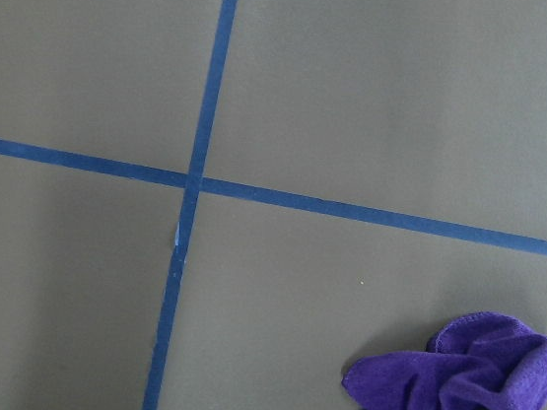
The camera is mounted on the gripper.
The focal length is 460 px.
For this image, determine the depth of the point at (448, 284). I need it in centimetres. Approximately 32.2 centimetres.
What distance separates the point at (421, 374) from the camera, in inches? The point at (421, 374) sits about 11.4 inches away.
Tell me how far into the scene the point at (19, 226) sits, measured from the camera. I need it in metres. About 0.303 metres from the camera.
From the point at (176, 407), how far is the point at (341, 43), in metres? They're about 0.274 metres apart.
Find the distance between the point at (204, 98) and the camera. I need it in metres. The camera is 0.312 metres from the point at (204, 98).
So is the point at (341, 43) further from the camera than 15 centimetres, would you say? Yes
